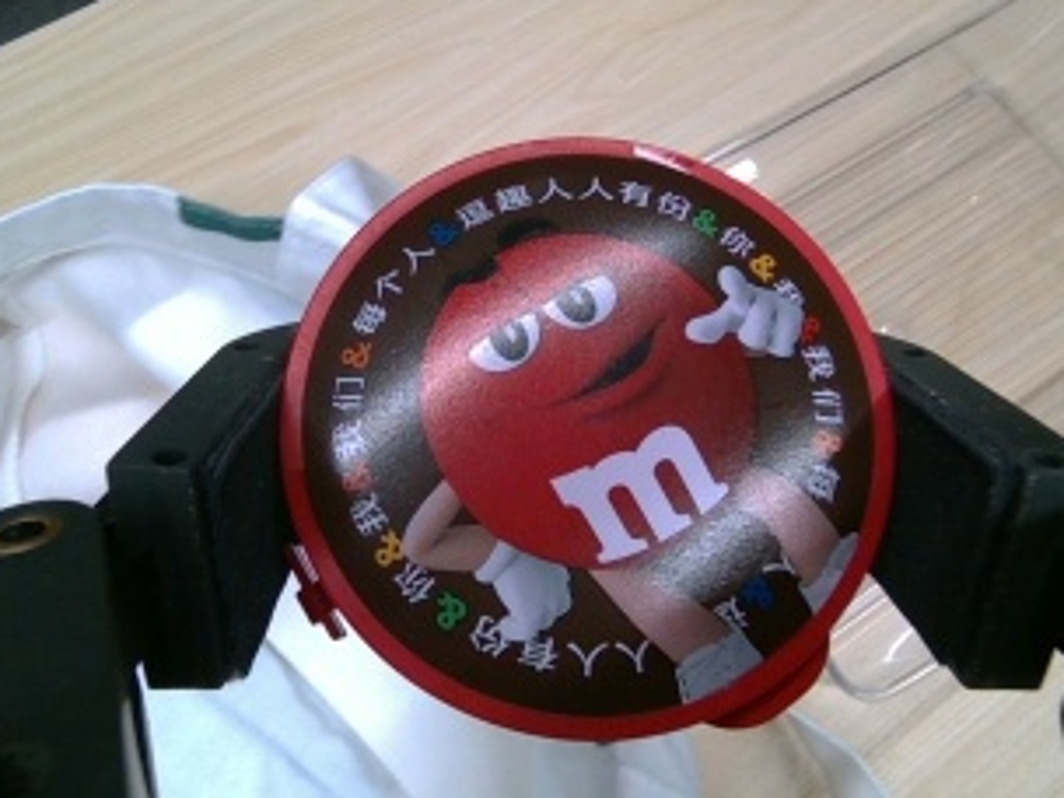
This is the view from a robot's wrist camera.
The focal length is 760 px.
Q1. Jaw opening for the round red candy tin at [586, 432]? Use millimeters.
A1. 56

